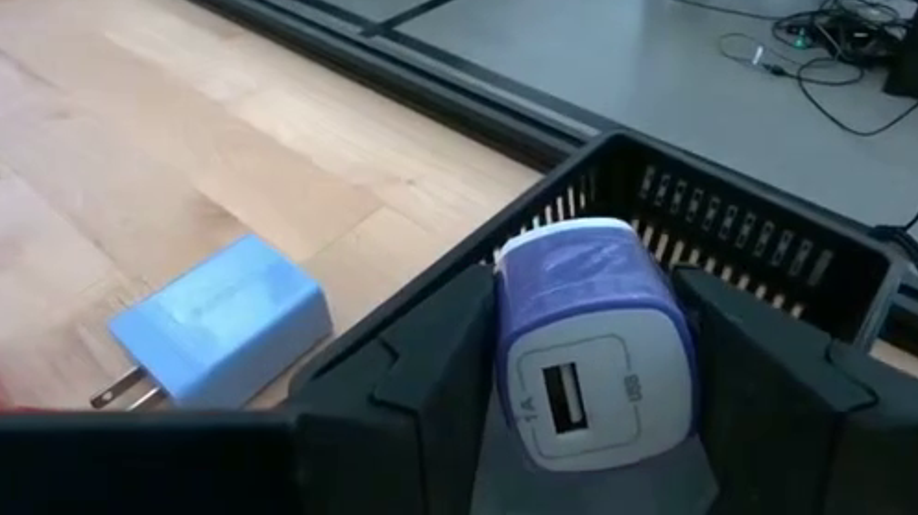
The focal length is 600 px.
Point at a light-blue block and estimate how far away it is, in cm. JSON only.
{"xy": [218, 331], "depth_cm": 19.5}
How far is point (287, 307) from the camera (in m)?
0.206
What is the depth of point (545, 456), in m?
0.083
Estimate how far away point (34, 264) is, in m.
0.246
